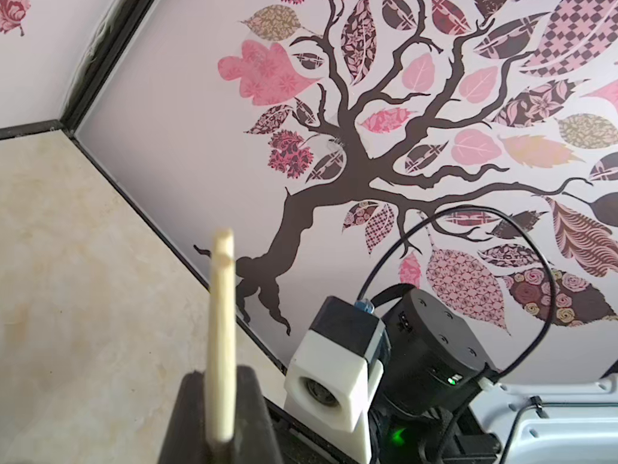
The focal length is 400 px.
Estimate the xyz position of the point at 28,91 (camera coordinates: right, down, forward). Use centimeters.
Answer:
(-51.3, -23.7, 62.0)

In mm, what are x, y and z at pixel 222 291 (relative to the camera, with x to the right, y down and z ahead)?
(-16, 10, 75)

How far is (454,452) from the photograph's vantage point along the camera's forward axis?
1.142 feet

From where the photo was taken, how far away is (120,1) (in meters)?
0.669

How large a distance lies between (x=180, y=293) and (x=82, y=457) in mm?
313

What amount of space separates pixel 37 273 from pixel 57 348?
4.20 inches

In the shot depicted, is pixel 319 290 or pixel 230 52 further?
pixel 319 290

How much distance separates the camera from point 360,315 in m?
0.223

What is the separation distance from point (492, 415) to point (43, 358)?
1.500 ft

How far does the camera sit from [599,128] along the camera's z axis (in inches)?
27.56

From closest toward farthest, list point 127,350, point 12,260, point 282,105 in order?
point 12,260 → point 127,350 → point 282,105

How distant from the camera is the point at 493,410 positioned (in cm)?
38.9

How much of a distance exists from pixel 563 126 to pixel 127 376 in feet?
2.387

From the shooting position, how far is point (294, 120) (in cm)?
74.9

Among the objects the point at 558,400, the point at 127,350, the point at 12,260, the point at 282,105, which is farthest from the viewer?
the point at 282,105

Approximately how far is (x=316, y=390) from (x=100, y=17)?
28.93 inches

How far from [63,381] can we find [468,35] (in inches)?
29.29

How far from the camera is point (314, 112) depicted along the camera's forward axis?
74.1cm

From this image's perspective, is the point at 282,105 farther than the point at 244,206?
No

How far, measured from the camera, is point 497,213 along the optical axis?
0.760m

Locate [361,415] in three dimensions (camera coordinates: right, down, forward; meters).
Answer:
(0.022, 0.082, 0.224)

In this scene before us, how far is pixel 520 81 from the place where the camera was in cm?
69.3

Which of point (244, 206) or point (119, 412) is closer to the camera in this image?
point (119, 412)
